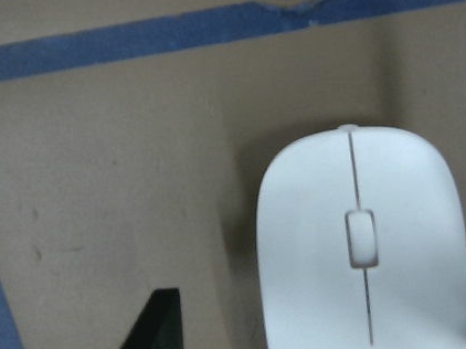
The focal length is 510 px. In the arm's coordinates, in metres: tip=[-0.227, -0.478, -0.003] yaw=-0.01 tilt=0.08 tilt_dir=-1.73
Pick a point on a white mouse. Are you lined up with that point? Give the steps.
White mouse: at (363, 244)
Spot straight below the gripper: (333, 296)
Offset right in the picture: about 0.008 m
Offset up in the picture: about 0.026 m
Picture right, in the arm's axes = (cos(yaw), sin(yaw)) = (cos(-0.01), sin(-0.01)) = (1.000, -0.010)
Picture up, in the arm's axes = (-sin(yaw), cos(yaw)) = (0.010, 1.000)
Move = offset right * picture right + offset up * picture up = 0.008 * (1.000, -0.010) + 0.026 * (0.010, 1.000) = (0.008, 0.026) m
Target = tip + move = (-0.227, -0.478) + (0.008, 0.026) = (-0.219, -0.452) m
Distance to move = sqrt(0.008^2 + 0.026^2) = 0.027 m
Lined up (within 0.02 m)? 0.027 >= 0.02, so no
